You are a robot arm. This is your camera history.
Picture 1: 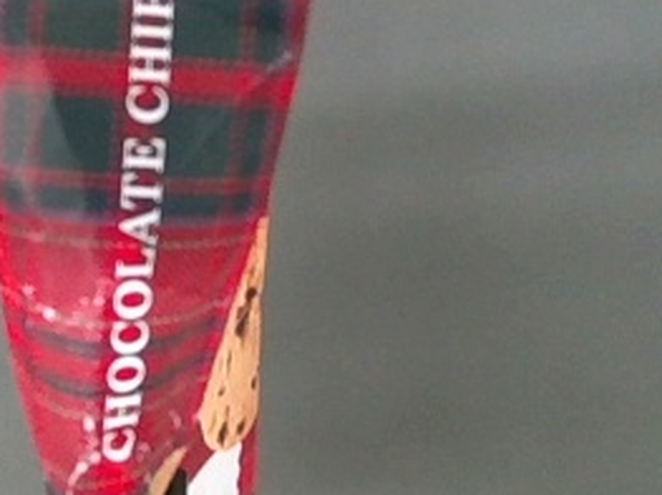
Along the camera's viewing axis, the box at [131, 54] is 3.6in out.
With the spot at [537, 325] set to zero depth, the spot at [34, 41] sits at -14.9in.
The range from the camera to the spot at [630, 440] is 19.6in.
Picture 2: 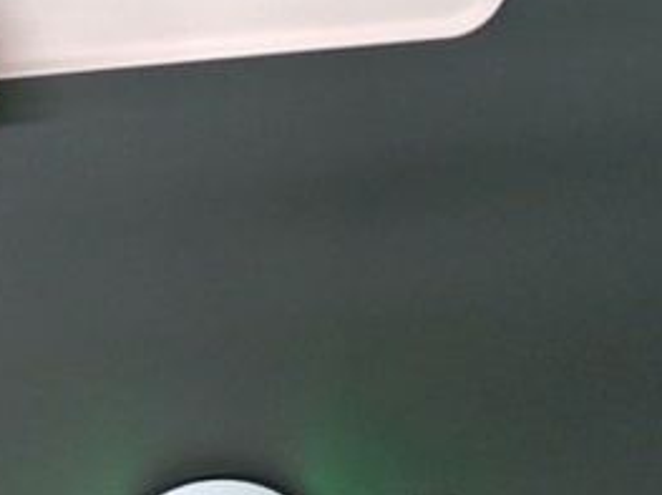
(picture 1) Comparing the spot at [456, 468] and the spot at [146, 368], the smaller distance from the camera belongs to the spot at [146, 368].
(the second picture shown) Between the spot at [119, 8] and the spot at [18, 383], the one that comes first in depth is the spot at [119, 8].
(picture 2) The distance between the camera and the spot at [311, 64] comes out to 22.5in.
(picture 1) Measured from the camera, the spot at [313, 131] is 16.6in away.
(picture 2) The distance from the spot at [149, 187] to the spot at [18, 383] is 6.9in.
